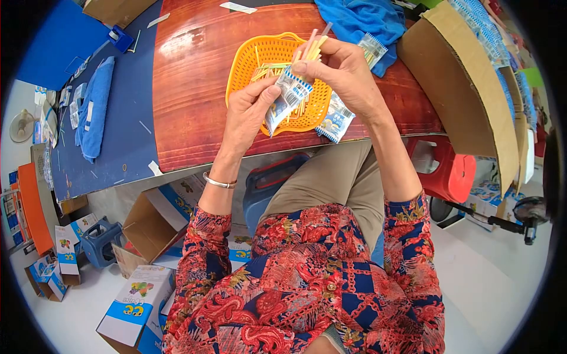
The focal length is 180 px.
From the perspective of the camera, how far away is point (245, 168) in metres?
1.066

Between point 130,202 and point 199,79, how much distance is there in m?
1.321

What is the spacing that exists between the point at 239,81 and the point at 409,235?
0.428m

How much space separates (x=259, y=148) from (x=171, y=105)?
25.9cm

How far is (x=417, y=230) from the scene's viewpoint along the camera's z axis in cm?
22.6

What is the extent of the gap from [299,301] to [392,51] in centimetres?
55.7

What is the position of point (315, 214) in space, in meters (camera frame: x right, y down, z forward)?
(0.086, 0.086, 0.415)

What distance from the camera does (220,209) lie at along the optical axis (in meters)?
0.310

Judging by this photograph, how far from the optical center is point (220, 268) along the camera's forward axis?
10.67 inches

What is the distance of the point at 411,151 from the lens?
847 mm

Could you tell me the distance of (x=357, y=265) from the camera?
0.235 metres

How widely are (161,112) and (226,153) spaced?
289 mm

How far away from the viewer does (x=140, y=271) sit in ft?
1.995

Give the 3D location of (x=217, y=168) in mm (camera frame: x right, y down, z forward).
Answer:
(-96, -14, 278)

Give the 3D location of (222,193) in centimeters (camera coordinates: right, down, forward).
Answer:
(-9.4, 2.7, 29.9)

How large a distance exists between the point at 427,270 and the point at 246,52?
49.8cm

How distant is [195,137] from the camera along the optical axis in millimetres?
401

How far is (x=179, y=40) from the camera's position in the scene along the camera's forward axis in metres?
0.338
